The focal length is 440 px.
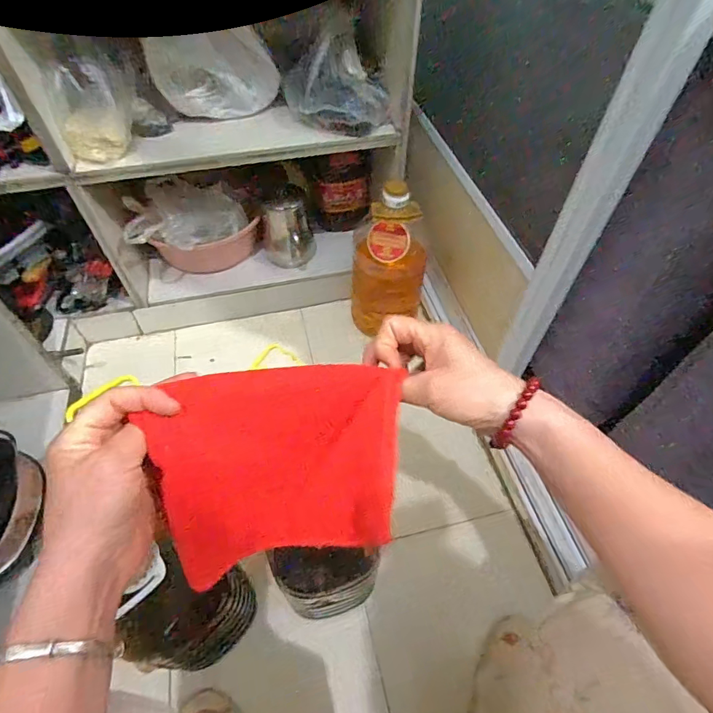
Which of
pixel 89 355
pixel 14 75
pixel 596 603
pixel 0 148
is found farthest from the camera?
pixel 89 355

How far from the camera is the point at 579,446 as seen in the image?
29.4 cm

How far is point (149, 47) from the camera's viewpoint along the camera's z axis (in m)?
0.70

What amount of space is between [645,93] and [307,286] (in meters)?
0.79

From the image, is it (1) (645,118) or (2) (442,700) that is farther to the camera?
(2) (442,700)

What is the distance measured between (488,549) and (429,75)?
787 millimetres

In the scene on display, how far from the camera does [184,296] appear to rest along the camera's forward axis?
1038 millimetres

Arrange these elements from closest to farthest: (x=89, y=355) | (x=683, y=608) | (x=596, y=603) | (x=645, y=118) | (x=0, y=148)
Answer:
(x=683, y=608) → (x=596, y=603) → (x=645, y=118) → (x=0, y=148) → (x=89, y=355)

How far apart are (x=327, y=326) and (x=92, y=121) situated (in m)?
0.59

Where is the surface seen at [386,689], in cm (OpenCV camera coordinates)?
(4.4, 48.3, 63.2)

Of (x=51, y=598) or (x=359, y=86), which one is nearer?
(x=51, y=598)

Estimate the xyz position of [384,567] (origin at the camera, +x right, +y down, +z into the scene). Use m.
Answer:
(0.046, 0.345, 0.715)

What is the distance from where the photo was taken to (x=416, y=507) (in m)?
0.76

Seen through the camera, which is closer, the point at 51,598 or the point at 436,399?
the point at 51,598

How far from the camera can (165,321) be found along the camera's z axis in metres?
1.04

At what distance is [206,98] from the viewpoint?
30.24 inches

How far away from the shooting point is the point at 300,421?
32.3cm

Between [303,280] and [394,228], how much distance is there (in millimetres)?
364

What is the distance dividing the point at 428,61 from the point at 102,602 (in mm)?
807

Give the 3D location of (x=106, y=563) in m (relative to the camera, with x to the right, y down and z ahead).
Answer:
(-0.139, 0.115, 0.242)

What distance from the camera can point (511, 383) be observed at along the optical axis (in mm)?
307

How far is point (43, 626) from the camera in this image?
8.43 inches

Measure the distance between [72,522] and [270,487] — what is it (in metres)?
0.12
